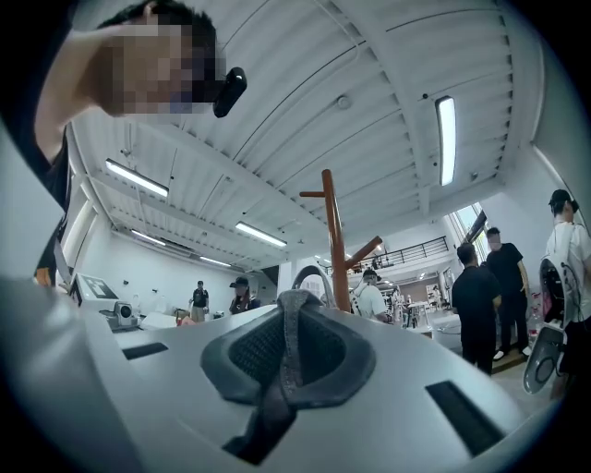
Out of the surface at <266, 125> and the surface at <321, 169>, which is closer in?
The surface at <266, 125>.

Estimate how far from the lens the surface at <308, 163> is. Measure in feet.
5.6 feet.

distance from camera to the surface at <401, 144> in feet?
4.3 feet.

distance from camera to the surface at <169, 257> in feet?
12.9 feet.

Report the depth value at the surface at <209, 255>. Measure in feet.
14.3 feet.

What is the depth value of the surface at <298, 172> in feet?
6.0 feet.

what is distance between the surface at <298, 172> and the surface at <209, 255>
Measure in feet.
14.0 feet.

